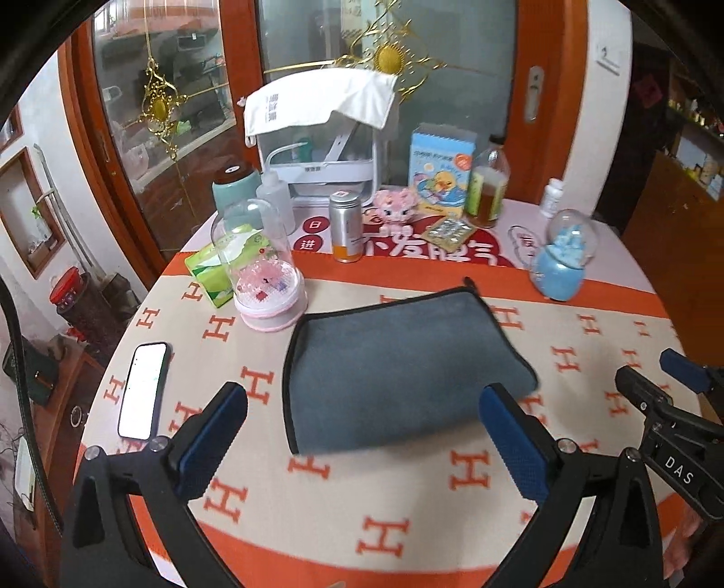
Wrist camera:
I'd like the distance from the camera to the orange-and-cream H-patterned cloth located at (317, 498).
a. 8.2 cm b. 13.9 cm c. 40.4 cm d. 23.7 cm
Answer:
d. 23.7 cm
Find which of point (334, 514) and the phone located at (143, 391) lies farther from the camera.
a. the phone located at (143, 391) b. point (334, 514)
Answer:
a. the phone located at (143, 391)
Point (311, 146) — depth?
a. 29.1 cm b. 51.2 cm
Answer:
b. 51.2 cm
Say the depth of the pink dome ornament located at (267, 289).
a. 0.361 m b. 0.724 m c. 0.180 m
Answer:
a. 0.361 m
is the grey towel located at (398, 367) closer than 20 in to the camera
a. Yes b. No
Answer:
a. Yes
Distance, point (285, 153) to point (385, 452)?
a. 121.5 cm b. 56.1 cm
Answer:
b. 56.1 cm
